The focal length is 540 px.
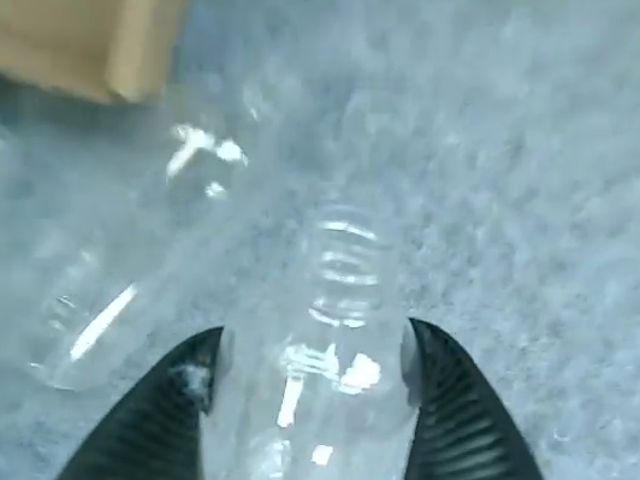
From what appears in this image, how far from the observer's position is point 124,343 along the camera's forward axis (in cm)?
19.4

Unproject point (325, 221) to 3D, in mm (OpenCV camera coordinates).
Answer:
(2, -6, 181)

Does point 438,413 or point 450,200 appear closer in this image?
point 438,413

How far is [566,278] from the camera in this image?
189 millimetres

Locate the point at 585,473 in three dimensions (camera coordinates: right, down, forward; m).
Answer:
(0.106, 0.093, 0.215)

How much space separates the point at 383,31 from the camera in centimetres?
16.2

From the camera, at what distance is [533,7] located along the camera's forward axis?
0.161m

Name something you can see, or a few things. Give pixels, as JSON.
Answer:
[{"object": "clear bottle", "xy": [338, 312]}]

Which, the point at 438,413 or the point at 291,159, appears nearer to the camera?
the point at 438,413

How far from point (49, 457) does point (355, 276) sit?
136 millimetres

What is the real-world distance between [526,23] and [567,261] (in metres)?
0.081

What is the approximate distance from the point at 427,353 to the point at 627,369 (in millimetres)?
130

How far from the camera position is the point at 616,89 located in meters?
0.169

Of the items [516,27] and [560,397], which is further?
[560,397]

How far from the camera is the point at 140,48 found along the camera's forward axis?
0.404 feet

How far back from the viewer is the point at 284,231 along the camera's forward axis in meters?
0.182

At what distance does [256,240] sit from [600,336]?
129 mm

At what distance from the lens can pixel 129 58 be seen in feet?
0.406
